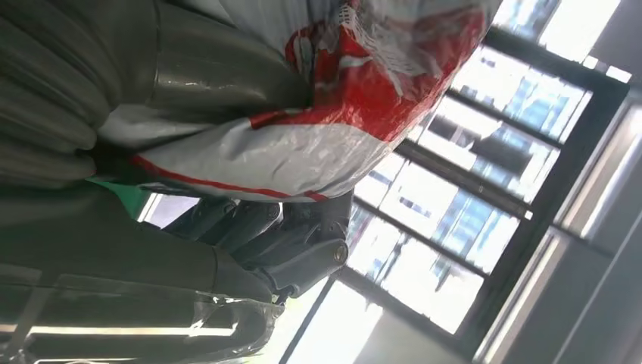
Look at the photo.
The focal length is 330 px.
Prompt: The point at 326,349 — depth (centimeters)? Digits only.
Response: 292.1

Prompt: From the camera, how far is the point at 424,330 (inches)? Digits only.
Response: 104.6

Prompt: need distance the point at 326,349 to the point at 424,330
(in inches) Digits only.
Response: 34.9

